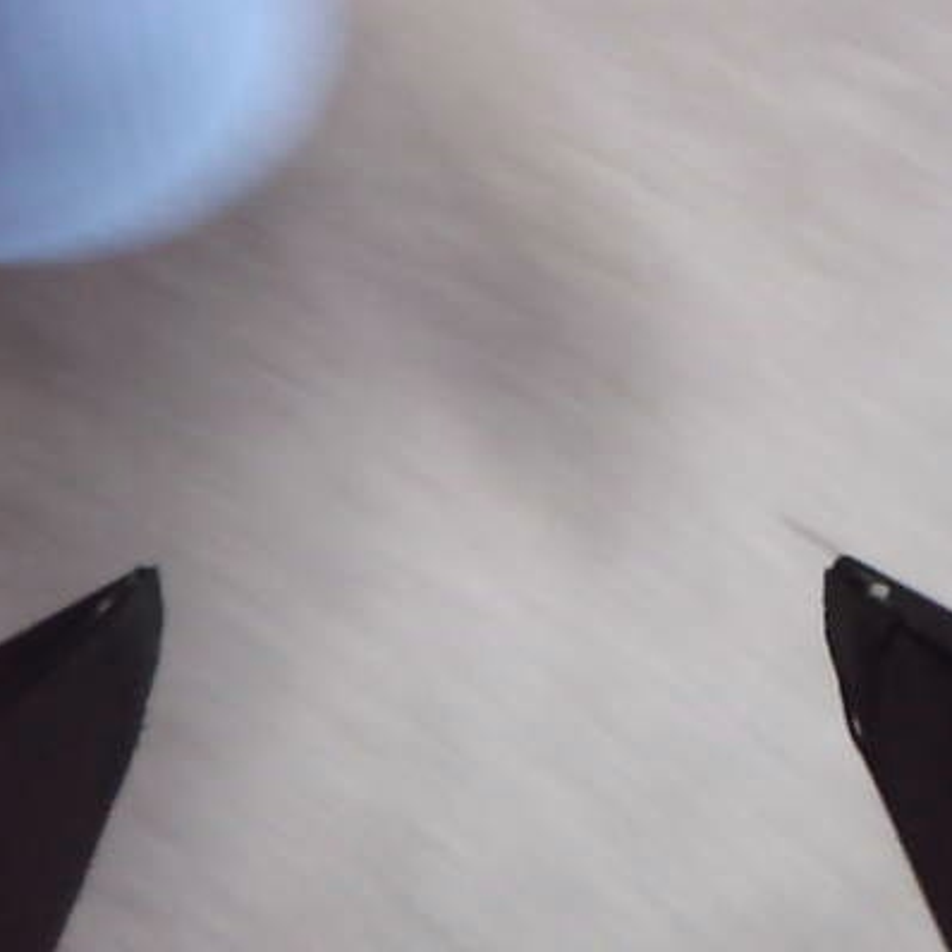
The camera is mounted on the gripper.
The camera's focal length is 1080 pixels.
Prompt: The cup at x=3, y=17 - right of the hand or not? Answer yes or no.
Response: No

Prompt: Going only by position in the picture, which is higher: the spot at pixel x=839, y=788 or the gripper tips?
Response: The gripper tips

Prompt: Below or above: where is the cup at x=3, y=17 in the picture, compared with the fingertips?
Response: Above

